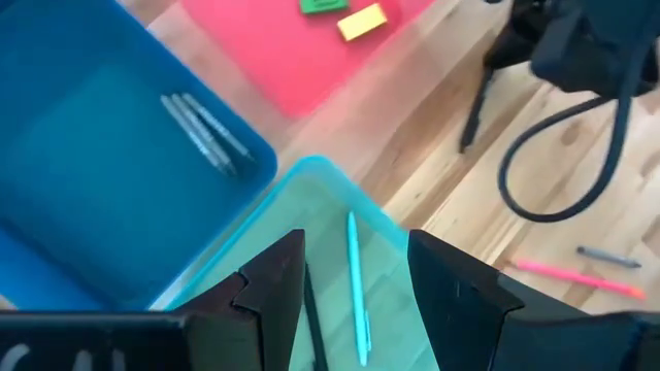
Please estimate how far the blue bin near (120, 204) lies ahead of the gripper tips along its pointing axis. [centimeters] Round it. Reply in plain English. Moving straight along its axis, the tool tip reaches the level of the blue bin near (120, 204) after 16 cm.
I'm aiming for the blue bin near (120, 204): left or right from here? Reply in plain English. From the hand's current position, the blue bin near (120, 204) is to the left.
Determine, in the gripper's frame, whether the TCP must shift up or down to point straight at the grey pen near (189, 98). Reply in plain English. In the end effector's frame, pointing straight at the grey pen near (189, 98) requires the gripper to move up.
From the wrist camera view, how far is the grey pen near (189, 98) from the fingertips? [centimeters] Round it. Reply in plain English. From the fingertips, the distance to the grey pen near (189, 98) comes to 24 cm.
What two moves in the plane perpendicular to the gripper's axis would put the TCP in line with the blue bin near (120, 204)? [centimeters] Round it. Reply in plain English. To line the gripper up with the blue bin near (120, 204) in its own frame, it should move 19 cm to the left and 5 cm down.
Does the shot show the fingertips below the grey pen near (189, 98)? Yes.
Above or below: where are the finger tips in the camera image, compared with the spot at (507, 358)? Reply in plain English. The finger tips appear above the spot at (507, 358) in the camera image.
